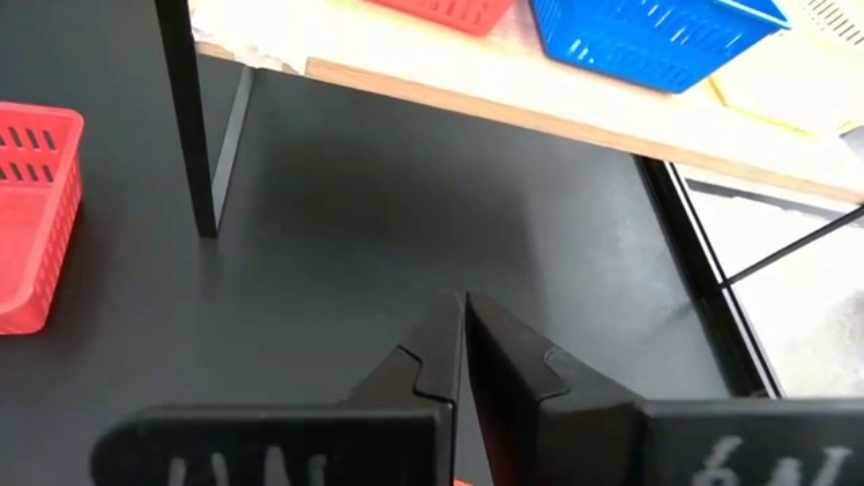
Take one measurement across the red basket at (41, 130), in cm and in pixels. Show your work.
Physical size ≈ 11.2 cm
Edge pixels: (41, 107), (41, 327)
Size in pixels = 327 - 107 = 220 px
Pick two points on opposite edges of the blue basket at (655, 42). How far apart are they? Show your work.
Physical size ≈ 10.1 cm
Edge pixels: (544, 46), (749, 46)
Size in pixels = 749 - 544 = 205 px
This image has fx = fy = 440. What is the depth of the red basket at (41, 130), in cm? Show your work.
Distance from the camera = focal length * physical size / size in pixels = 440 * 11.2 / 220 = 22.4 cm
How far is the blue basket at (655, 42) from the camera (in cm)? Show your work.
Distance from the camera = focal length * physical size / size in pixels = 440 * 10.1 / 205 = 21.7 cm
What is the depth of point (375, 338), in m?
0.282
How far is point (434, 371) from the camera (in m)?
0.067
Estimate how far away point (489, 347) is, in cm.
8.1
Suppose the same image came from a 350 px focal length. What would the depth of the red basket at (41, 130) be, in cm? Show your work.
Distance from the camera = focal length * physical size / size in pixels = 350 * 11.2 / 220 = 17.8 cm
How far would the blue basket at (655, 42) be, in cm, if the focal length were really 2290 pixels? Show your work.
Distance from the camera = focal length * physical size / size in pixels = 2290 * 10.1 / 205 = 112.8 cm
